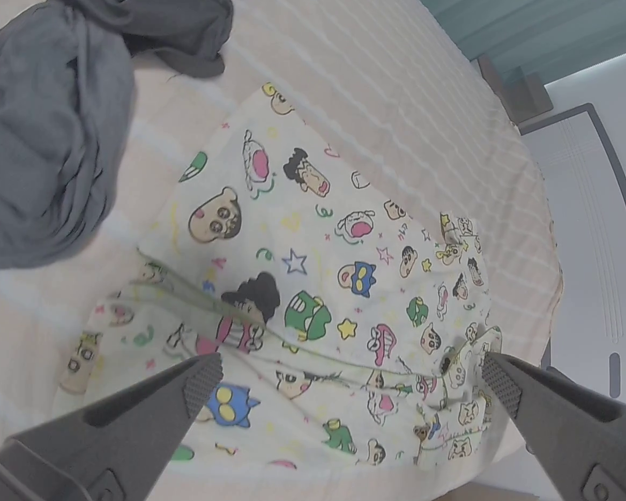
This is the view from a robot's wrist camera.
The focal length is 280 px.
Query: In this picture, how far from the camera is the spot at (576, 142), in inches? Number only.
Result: 35.9
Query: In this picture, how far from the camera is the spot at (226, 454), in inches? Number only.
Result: 8.0
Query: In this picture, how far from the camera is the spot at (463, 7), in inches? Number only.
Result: 36.8
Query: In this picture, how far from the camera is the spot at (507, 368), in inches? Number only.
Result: 2.8
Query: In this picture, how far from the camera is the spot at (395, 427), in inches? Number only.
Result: 12.2
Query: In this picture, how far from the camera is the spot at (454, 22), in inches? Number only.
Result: 40.6
